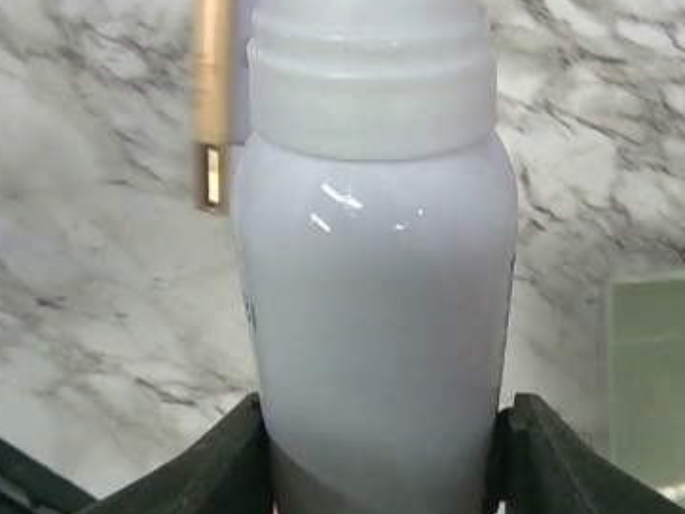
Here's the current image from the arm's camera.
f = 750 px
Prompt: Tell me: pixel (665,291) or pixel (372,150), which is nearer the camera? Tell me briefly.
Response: From the camera's viewpoint, the closer of pixel (665,291) and pixel (372,150) is pixel (372,150).

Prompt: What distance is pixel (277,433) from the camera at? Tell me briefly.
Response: Relative to the camera, pixel (277,433) sits at a depth of 4.8 inches.

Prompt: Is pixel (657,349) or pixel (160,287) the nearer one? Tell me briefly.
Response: Of pixel (657,349) and pixel (160,287), the one in front from the camera's view is pixel (657,349).

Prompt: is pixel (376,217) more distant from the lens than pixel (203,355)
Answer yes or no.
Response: no

